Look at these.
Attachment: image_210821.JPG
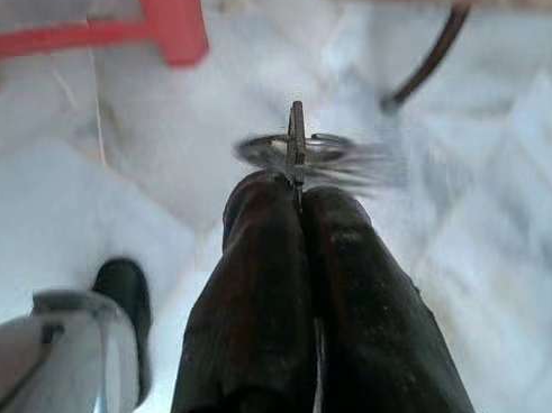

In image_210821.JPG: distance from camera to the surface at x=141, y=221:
624 millimetres
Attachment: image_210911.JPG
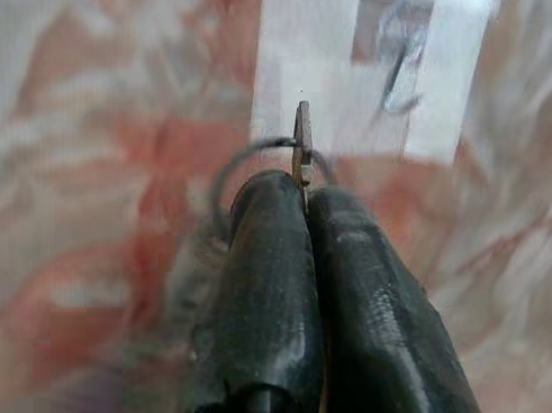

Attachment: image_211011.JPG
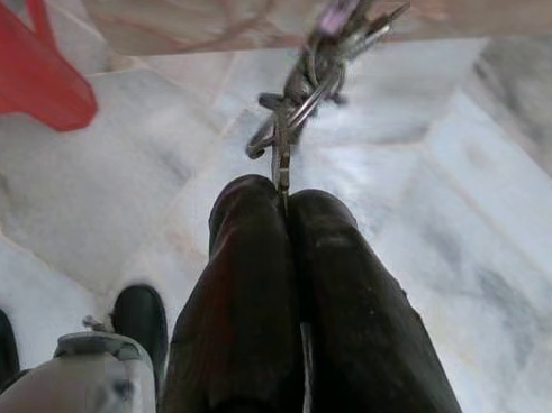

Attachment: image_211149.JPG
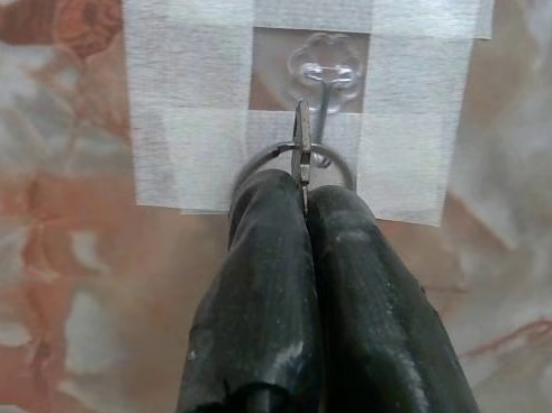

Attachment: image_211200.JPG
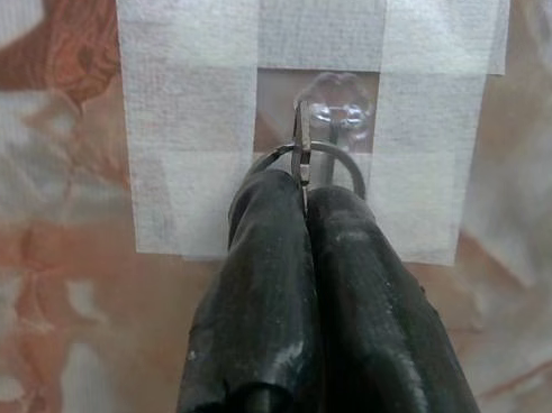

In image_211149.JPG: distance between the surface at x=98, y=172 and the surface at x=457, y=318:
138 millimetres
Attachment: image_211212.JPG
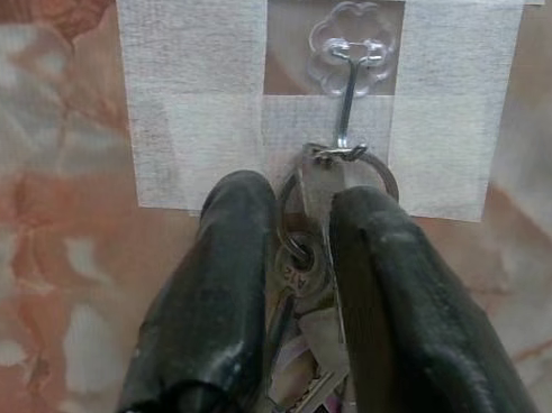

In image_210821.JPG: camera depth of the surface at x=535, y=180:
745 millimetres
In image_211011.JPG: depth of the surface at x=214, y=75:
667 millimetres
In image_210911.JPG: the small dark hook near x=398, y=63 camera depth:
157 millimetres
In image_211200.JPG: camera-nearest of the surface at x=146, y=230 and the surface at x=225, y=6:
the surface at x=225, y=6
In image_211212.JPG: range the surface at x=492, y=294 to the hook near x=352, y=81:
87 millimetres
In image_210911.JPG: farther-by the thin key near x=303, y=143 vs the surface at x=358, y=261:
58 millimetres
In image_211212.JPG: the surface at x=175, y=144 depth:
116 millimetres
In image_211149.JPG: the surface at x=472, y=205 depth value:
152 millimetres
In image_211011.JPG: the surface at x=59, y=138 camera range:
641 millimetres
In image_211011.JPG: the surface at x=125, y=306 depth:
605 millimetres
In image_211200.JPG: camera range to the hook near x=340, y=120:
124 millimetres
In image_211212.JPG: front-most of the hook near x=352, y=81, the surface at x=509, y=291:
the hook near x=352, y=81
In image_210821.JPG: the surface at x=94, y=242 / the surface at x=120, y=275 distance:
65 millimetres
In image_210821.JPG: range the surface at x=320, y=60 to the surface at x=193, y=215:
300 millimetres
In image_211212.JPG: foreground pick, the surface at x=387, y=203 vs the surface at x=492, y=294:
the surface at x=387, y=203
